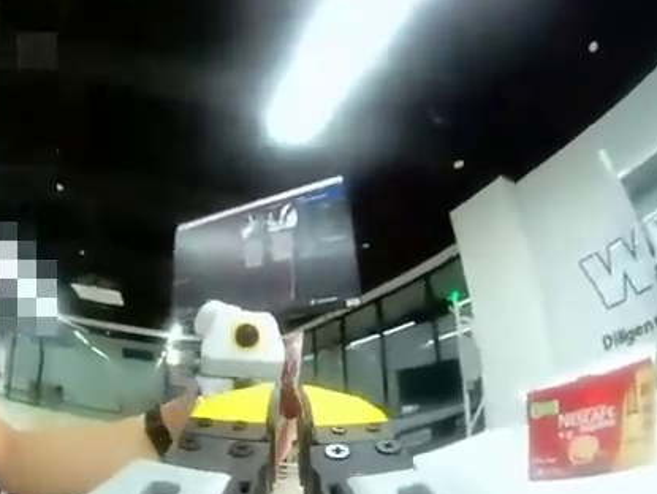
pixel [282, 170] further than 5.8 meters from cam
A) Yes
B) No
B
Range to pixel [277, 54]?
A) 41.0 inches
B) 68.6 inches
B
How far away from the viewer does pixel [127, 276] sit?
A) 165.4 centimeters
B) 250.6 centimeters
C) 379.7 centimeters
C
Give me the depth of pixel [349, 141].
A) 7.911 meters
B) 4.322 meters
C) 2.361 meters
C
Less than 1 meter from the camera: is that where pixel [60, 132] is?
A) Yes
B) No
B
